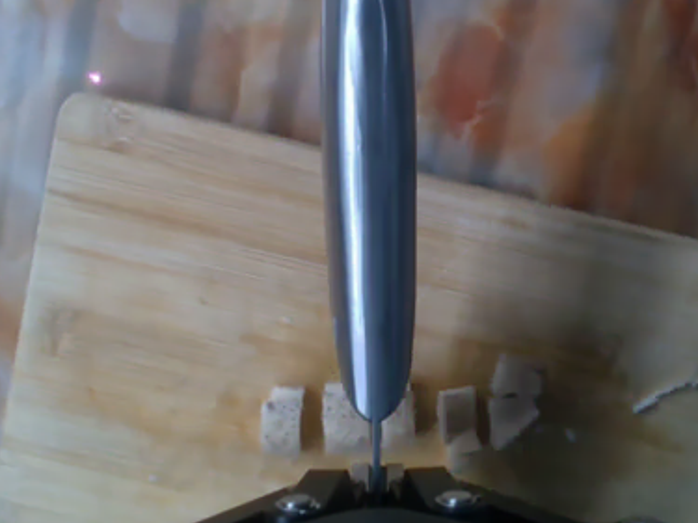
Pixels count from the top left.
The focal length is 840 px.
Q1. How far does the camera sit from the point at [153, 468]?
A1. Around 0.328 metres.

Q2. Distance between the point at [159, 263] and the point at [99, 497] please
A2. Around 0.095 metres.

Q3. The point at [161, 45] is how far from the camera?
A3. Around 0.321 metres.

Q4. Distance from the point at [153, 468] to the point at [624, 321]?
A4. Around 0.186 metres.

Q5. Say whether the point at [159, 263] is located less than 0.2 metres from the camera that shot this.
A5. No.

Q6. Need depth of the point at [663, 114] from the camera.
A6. Around 0.309 metres.

